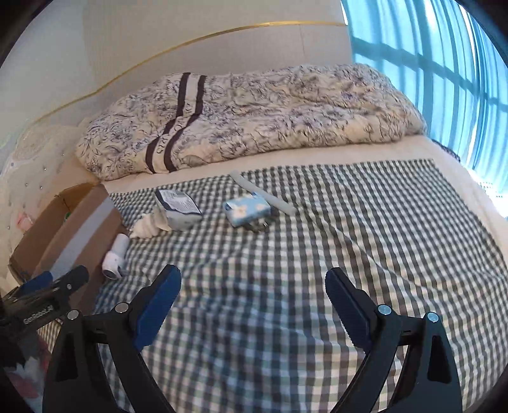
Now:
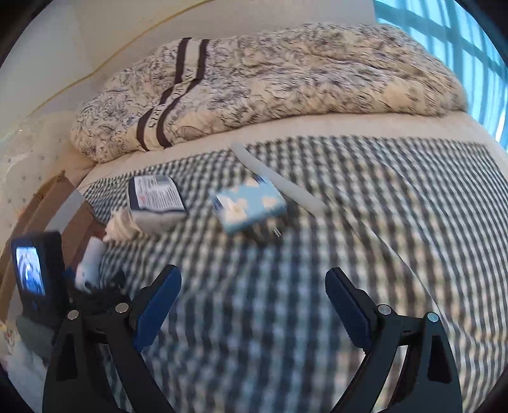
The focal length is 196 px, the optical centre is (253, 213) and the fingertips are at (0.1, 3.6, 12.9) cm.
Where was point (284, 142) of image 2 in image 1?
[268, 170]
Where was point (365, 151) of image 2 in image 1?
[325, 174]
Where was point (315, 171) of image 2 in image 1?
[289, 189]
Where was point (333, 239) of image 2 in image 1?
[300, 227]
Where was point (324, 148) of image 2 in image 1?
[296, 174]
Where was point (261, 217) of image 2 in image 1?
[255, 215]
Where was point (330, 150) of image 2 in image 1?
[299, 175]
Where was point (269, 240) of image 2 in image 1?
[260, 229]
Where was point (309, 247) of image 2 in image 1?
[285, 232]
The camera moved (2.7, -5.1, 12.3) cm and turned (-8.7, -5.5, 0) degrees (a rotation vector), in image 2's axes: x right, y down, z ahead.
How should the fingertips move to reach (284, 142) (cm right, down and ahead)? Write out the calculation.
Same point in image 1: (268, 170)
Lens distortion: small
With the camera's turn undone = (268, 170) rotated by (8.7, 5.5, 0) degrees = (288, 137)
Disparity in y = 137 - 142 = -5 px, too small to triangulate
Estimated depth ≈ 31.3 cm
Right of the camera ≈ 5.1 cm
Down from the camera ≈ -11.9 cm
Offset = (right, down, depth) - fingertips = (5.1, -11.9, 31.3) - (0.1, 3.6, 12.9) = (5.0, -15.5, 18.4) cm
Between the fingers? no
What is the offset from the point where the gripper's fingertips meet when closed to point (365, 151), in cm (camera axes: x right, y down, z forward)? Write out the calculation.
Same point in image 1: (325, 174)
Lens distortion: too large to triangulate
Estimated depth ≈ 24.3 cm
Right of the camera ≈ 16.4 cm
Down from the camera ≈ -9.1 cm
Offset = (right, down, depth) - fingertips = (16.4, -9.1, 24.3) - (0.1, 3.6, 12.9) = (16.3, -12.7, 11.4) cm
Between the fingers? no
